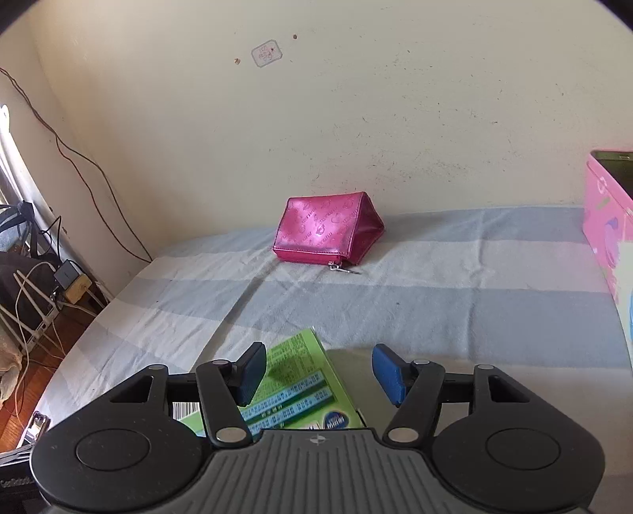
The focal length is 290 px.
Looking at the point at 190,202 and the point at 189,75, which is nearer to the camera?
the point at 189,75

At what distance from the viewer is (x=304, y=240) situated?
282 mm

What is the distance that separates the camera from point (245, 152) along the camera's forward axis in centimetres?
33.4

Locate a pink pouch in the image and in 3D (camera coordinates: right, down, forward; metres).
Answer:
(326, 231), at (0.006, -0.043, 0.267)

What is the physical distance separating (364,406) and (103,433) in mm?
131

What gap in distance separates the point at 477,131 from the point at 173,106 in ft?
1.23

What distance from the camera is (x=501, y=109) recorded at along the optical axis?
0.18 m

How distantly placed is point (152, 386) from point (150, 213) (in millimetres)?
567

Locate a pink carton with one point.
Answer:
[609, 237]

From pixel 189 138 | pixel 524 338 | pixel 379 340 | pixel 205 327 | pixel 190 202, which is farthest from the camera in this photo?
pixel 190 202

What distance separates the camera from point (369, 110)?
241 mm

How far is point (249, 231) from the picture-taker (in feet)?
1.37

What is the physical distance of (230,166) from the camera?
1.183ft

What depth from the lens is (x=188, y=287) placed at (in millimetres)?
358

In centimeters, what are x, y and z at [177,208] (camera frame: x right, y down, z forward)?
(-25.7, -12.6, 47.6)

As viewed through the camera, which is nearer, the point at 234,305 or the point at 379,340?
the point at 379,340

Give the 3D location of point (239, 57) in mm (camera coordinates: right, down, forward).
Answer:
(-87, -238, 241)

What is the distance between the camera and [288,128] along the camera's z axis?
290mm

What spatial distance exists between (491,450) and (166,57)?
0.45 meters
